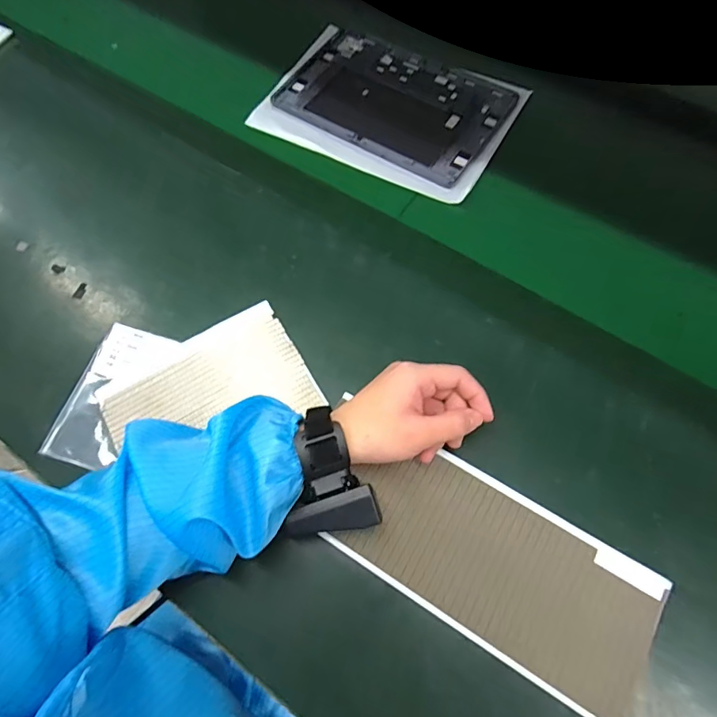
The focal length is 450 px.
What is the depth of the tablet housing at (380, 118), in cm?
54.9
